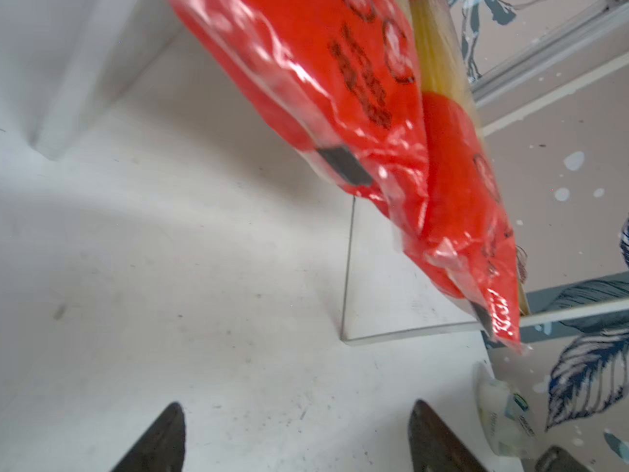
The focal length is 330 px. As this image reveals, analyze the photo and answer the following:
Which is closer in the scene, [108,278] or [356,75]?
[356,75]

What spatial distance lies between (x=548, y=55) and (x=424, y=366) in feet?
2.138

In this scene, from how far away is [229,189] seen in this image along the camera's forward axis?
28.5cm

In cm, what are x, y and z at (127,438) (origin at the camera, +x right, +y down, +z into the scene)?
(-10.2, 10.3, 17.4)

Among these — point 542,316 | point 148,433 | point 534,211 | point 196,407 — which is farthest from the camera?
point 534,211

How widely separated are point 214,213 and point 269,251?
0.199ft

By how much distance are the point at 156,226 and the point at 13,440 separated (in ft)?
0.416

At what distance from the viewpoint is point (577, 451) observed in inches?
23.54

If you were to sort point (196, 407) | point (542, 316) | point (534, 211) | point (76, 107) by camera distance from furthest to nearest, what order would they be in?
point (534, 211)
point (542, 316)
point (196, 407)
point (76, 107)

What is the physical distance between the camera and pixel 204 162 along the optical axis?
27.4 cm

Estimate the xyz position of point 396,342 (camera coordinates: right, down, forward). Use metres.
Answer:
(0.098, 0.121, 0.409)

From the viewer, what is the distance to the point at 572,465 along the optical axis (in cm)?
15.1

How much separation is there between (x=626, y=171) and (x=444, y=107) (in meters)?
0.665

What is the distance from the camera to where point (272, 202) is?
322 mm

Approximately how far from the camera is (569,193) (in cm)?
64.5

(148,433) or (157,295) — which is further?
(157,295)

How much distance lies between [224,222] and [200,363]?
10.4 cm

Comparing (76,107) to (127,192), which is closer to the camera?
(76,107)

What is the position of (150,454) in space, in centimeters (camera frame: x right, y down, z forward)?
(-3.7, 4.6, 7.2)

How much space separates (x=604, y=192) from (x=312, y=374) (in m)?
0.634

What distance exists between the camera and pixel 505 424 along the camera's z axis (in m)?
0.501

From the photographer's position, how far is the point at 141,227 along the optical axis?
215 mm

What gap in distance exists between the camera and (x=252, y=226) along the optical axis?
29.3 centimetres
